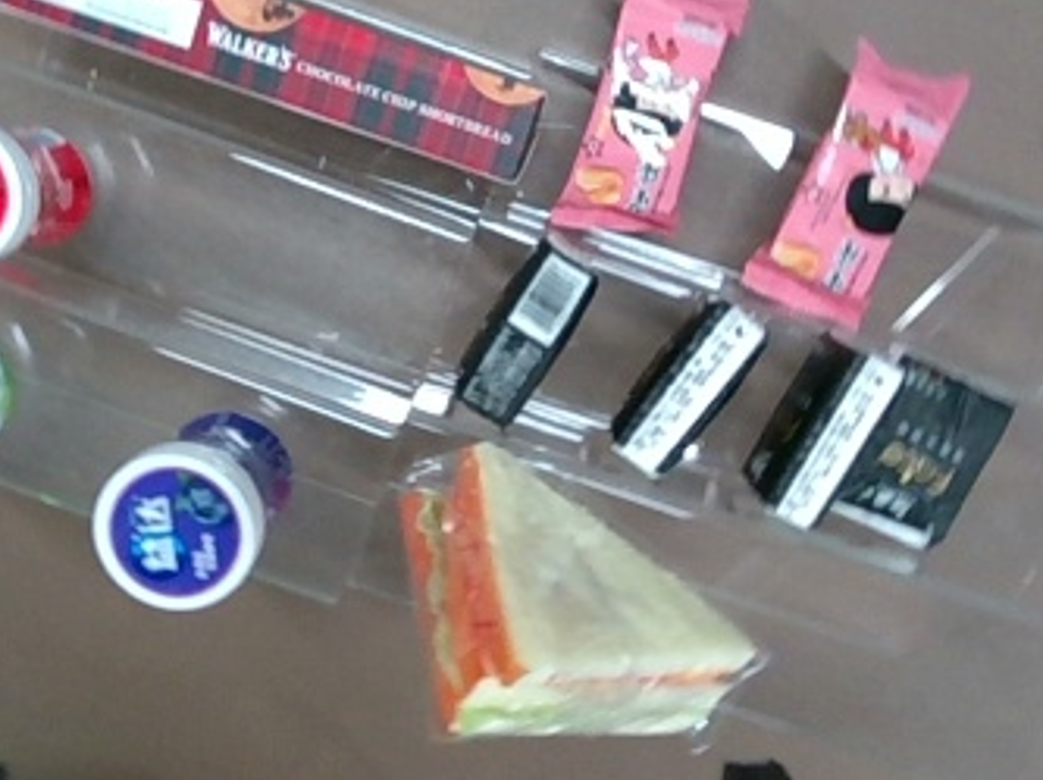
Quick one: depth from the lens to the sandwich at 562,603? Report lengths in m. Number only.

0.412

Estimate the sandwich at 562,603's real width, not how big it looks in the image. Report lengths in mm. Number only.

130

